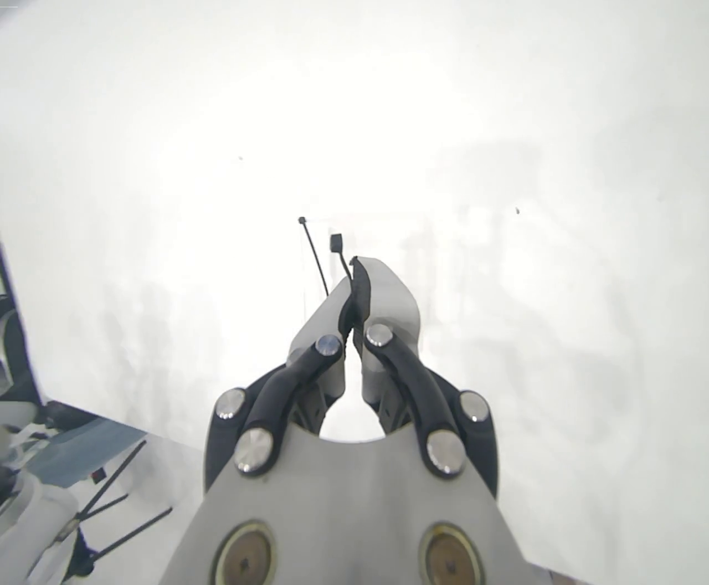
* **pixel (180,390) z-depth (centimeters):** 33.3
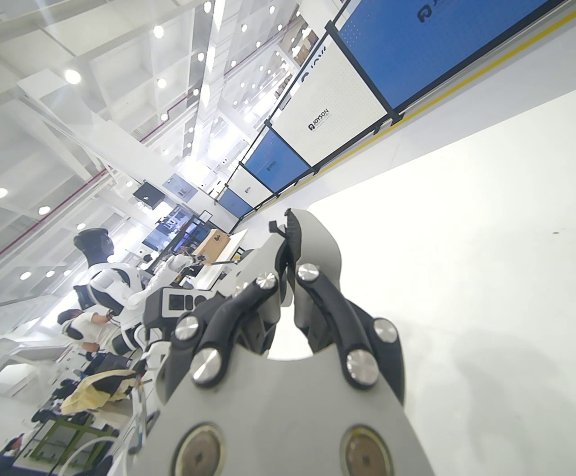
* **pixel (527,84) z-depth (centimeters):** 114.7
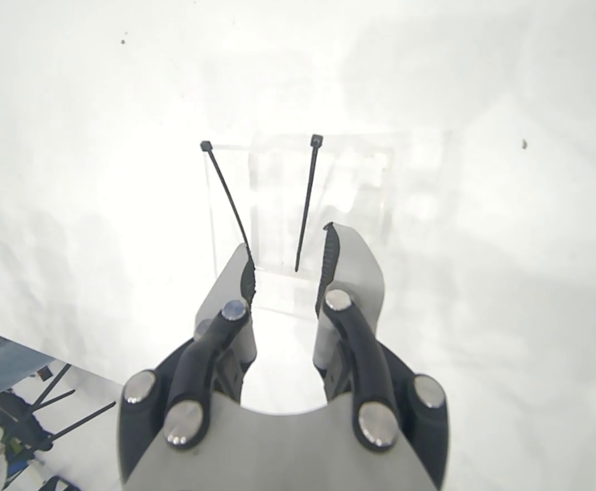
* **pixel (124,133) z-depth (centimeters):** 19.1
